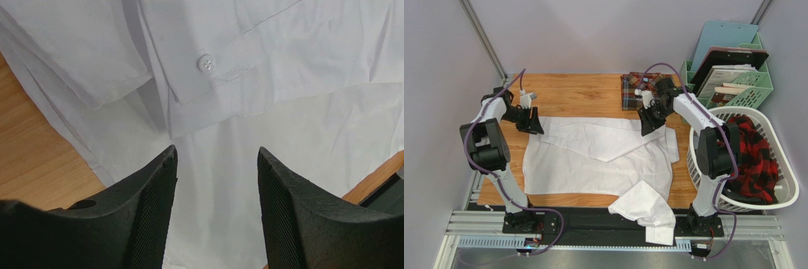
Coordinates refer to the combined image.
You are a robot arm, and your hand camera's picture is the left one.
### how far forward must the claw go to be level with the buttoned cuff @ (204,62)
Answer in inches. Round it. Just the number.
2

